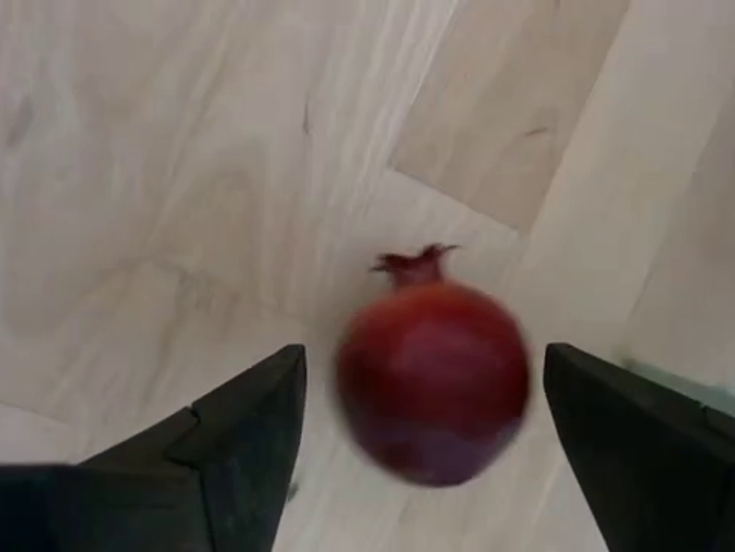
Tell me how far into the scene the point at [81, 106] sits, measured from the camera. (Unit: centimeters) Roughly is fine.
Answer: Estimated at 12 cm.
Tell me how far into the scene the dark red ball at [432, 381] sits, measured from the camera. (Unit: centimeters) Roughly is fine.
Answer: Estimated at 10 cm.
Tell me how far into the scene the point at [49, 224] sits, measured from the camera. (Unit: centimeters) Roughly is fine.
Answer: Estimated at 12 cm.
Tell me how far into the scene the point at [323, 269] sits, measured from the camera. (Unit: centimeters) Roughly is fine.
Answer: Estimated at 13 cm.
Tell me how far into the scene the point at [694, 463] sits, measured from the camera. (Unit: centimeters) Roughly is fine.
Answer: Estimated at 6 cm.
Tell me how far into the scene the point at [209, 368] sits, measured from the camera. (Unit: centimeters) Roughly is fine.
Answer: Estimated at 13 cm.
